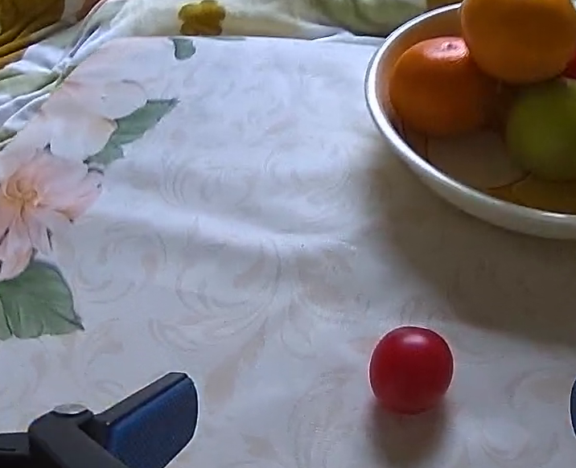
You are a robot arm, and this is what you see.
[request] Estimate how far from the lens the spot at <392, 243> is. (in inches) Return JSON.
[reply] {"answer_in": 10.8}
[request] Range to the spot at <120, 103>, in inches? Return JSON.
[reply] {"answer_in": 15.2}
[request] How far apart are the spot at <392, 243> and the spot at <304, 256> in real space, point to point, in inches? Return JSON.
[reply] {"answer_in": 1.6}
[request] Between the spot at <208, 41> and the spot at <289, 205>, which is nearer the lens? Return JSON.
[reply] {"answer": "spot at <289, 205>"}
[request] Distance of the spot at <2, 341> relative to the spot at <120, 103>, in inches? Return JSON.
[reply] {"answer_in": 7.2}
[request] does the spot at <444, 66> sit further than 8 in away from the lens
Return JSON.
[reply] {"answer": true}
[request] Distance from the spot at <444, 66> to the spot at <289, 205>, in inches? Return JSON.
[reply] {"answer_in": 4.1}
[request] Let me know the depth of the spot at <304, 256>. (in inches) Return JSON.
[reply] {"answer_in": 10.9}
